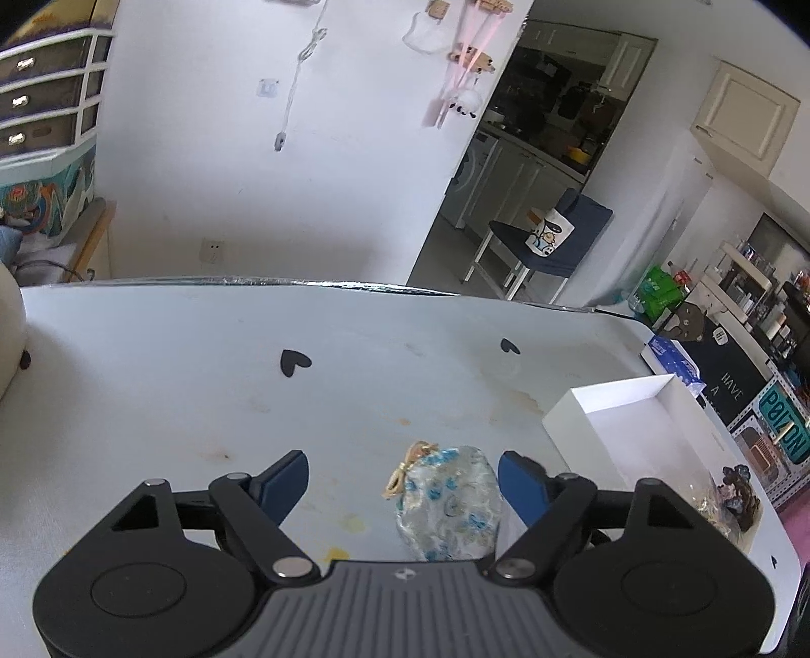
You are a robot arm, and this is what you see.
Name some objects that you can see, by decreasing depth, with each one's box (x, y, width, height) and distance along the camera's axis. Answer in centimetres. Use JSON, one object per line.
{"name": "white washing machine", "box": [439, 131, 59, 98], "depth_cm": 280.8}
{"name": "green plastic bag", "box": [637, 266, 47, 56], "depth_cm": 176.4}
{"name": "white tote bag", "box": [526, 209, 49, 48], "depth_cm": 163.2}
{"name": "dark blue chair", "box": [464, 188, 149, 116], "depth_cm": 160.2}
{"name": "blue white packet", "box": [641, 335, 65, 63], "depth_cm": 54.9}
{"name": "white box", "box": [543, 375, 195, 116], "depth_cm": 39.5}
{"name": "blue floral pouch", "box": [383, 441, 119, 120], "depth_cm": 21.2}

